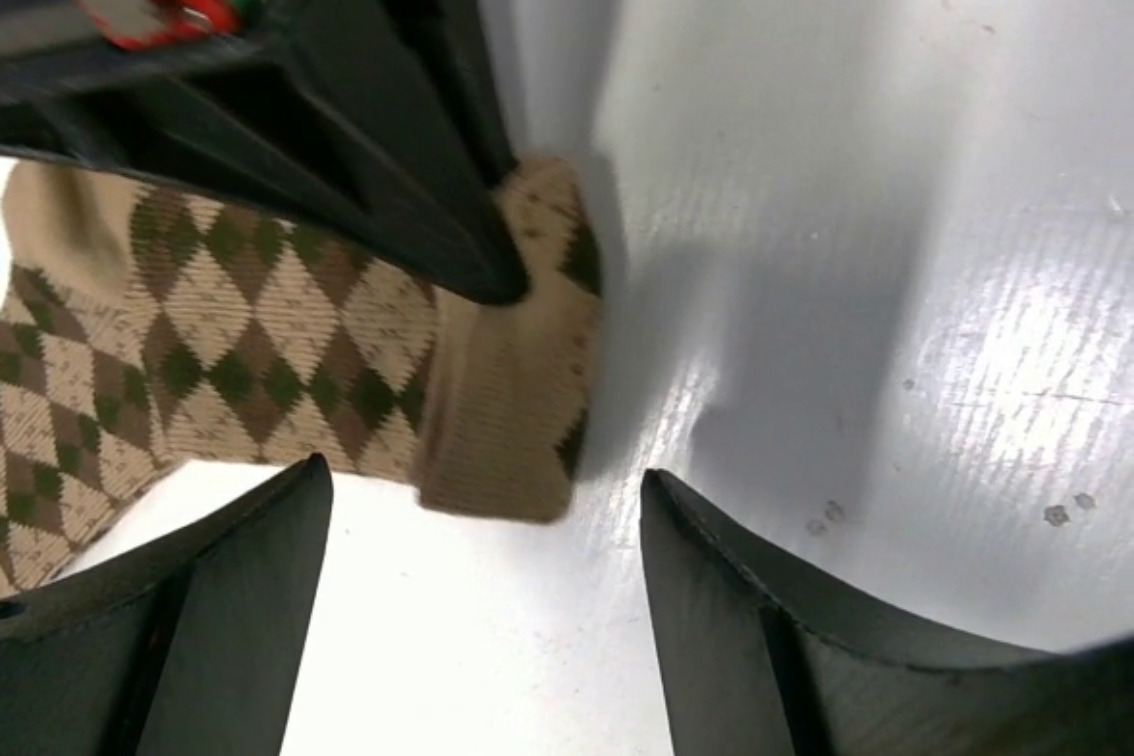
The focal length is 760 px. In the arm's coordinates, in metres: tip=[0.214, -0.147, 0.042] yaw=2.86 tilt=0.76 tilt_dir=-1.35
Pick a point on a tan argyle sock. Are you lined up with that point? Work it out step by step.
Tan argyle sock: pixel (267, 340)
Spot straight below the gripper: (508, 466)
Error right in the image ≈ -0.076 m
Error up in the image ≈ 0.019 m
Image right, in the arm's axes = (cos(yaw), sin(yaw)) = (cos(2.86), sin(2.86)) = (-0.961, 0.278)
Image up, in the arm's axes = (-sin(yaw), cos(yaw)) = (-0.278, -0.961)
Move = error right · image right + error up · image up = -0.076 · (-0.961, 0.278) + 0.019 · (-0.278, -0.961) = (0.068, -0.039) m
Goal = tip + move = (0.214, -0.147) + (0.068, -0.039) = (0.282, -0.186) m
Distance to move = √(0.068² + (-0.039)²) = 0.078 m
Lined up (within 0.02 m)? 0.078 ≥ 0.02, so no
